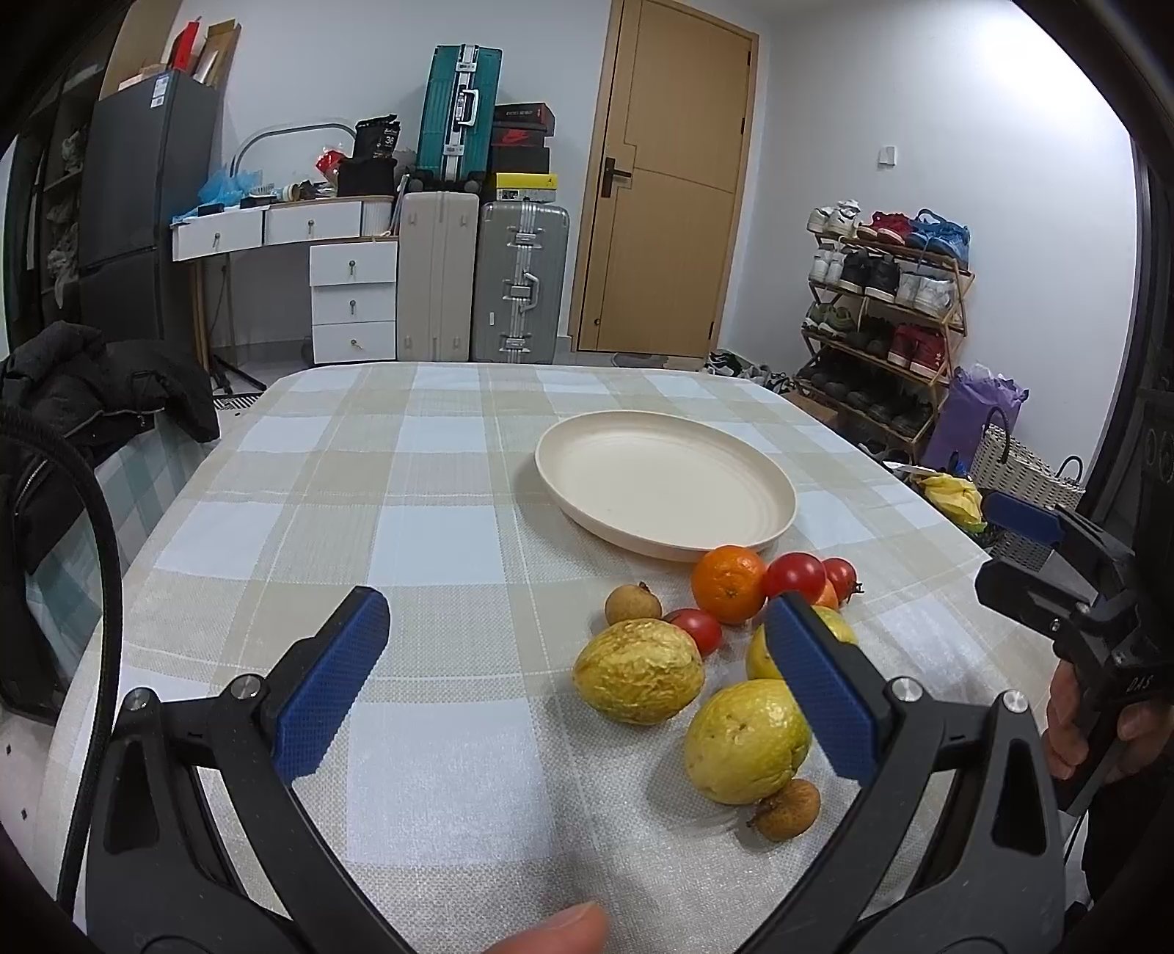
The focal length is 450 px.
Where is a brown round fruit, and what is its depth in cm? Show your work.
Location: (629, 601)
Edge pixels: (605, 606), (658, 599)
Size in pixels = √((658 − 605)² + (606 − 599)²) = 53 px
Real size ≈ 3.1 cm
Distance from the camera = focal length × real size / size in pixels = 450 × 3.1 / 53 = 26.3 cm
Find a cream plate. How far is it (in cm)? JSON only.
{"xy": [658, 485], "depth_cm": 41.1}
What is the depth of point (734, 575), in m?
0.25
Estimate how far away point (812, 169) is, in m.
2.00
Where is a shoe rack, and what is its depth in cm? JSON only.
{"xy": [952, 326], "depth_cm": 127.2}
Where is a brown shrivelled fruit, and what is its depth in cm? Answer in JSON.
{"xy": [789, 813], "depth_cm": 13.0}
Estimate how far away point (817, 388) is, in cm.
188.4
